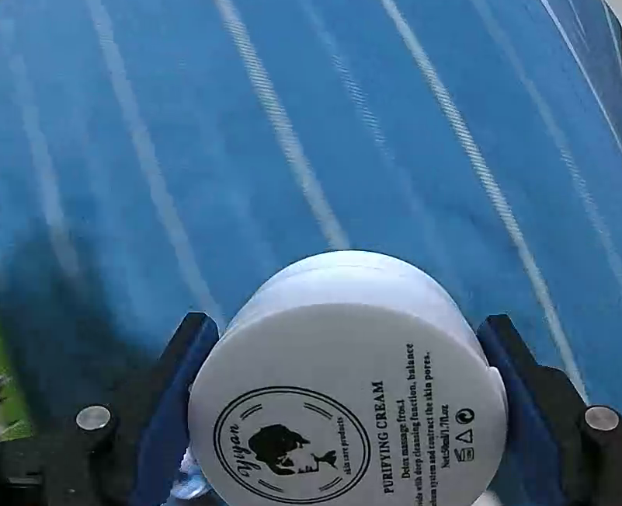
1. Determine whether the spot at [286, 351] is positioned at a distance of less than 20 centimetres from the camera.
yep
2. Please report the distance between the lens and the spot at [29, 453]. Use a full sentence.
In this image, the depth of the spot at [29, 453] is roughly 7.0 centimetres.
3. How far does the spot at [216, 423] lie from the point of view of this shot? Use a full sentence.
The estimated depth of the spot at [216, 423] from the camera is 9.3 centimetres.
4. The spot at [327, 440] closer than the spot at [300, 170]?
yep
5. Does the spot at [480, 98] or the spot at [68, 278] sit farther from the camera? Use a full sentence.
Between the spot at [480, 98] and the spot at [68, 278], the greater distance from the camera belongs to the spot at [68, 278].
